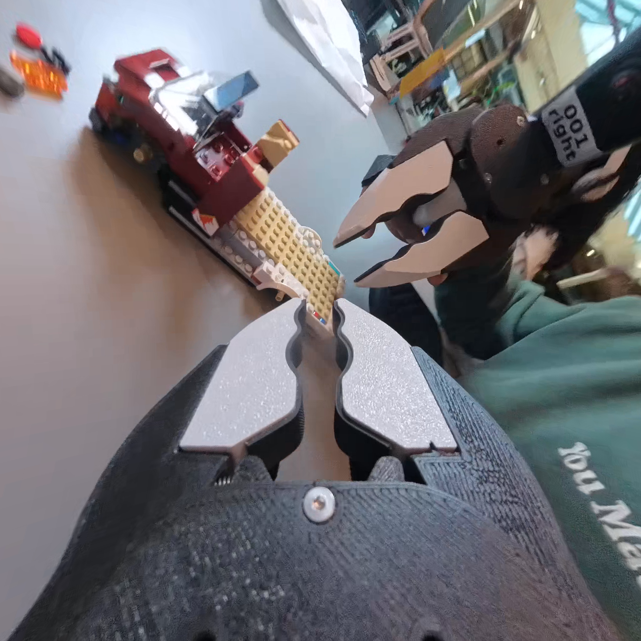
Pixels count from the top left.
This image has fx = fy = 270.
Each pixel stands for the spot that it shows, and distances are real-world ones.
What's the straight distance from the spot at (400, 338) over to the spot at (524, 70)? 6836 mm
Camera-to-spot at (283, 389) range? 78 mm
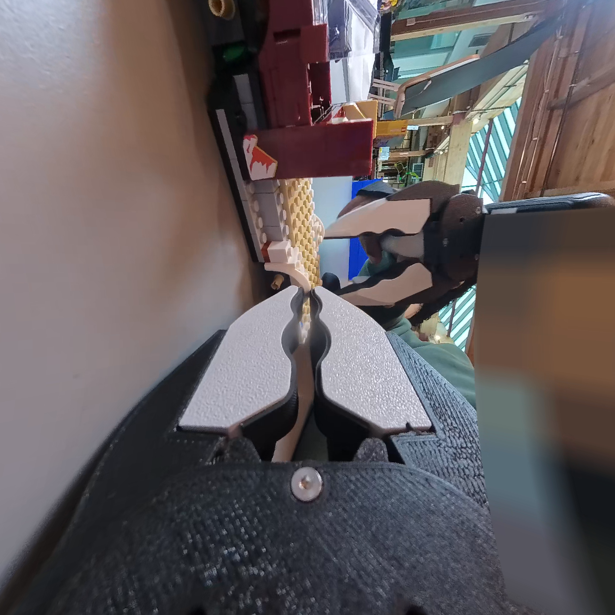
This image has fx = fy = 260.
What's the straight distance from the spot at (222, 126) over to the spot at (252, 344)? 80 mm
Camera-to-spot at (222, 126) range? 94 mm
